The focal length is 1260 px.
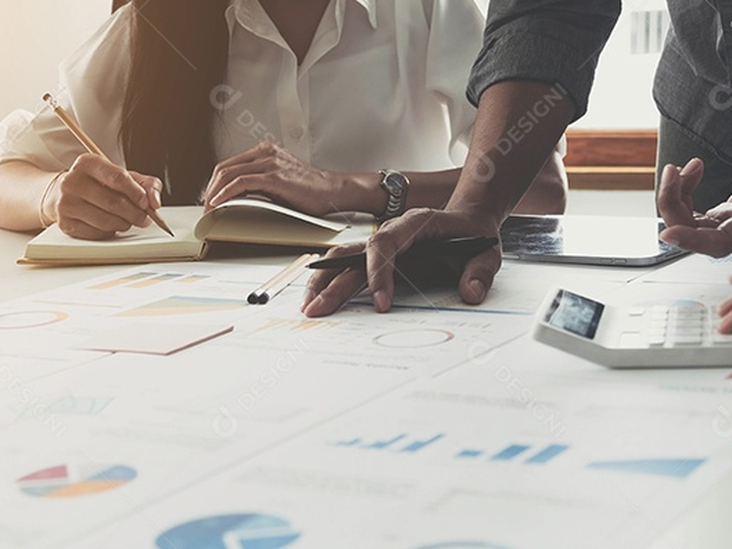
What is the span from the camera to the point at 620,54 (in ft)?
9.23

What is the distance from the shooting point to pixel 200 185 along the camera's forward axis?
1.78 meters

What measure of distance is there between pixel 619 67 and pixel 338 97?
3.94 feet

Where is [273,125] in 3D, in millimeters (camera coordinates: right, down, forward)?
(-133, -215, 1812)

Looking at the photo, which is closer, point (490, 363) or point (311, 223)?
point (490, 363)

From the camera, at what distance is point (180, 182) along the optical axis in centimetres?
176

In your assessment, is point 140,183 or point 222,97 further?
point 222,97

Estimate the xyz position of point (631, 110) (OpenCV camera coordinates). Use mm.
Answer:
(601, -372, 2831)

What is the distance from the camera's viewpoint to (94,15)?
3.21 meters

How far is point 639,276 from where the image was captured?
109cm

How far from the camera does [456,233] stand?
1125mm

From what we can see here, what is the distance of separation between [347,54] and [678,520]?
139cm

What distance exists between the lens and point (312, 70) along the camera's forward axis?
1814mm

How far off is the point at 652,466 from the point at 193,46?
4.22 feet

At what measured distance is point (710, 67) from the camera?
1.56 m

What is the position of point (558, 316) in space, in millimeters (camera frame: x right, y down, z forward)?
(121, 27, 787)

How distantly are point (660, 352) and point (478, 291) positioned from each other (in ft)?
0.85

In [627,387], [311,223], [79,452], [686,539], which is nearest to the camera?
[686,539]

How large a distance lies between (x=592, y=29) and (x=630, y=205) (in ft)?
4.48

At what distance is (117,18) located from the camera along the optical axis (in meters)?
1.78

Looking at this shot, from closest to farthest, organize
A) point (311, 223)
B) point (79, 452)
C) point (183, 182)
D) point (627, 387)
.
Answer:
1. point (79, 452)
2. point (627, 387)
3. point (311, 223)
4. point (183, 182)

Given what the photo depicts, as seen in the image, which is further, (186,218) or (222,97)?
(222,97)

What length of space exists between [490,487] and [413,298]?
0.50 m
